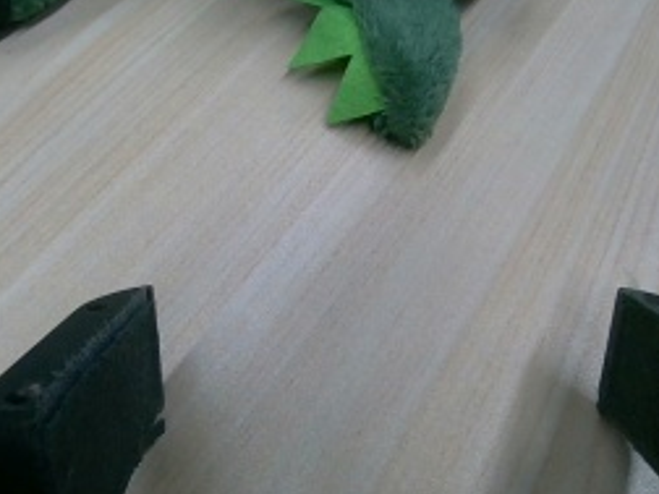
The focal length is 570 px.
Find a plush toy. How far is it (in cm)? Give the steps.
Pixel: (383, 30)
Edges: (291, 60), (456, 60)
Apparent span = 456 − 291 = 165 px
True span ≈ 3.9 cm
Depth = focal length × true span / apparent span = 570 × 3.9 / 165 = 13.5 cm
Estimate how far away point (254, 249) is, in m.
0.12
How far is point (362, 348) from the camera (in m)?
0.11
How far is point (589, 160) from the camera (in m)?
0.13
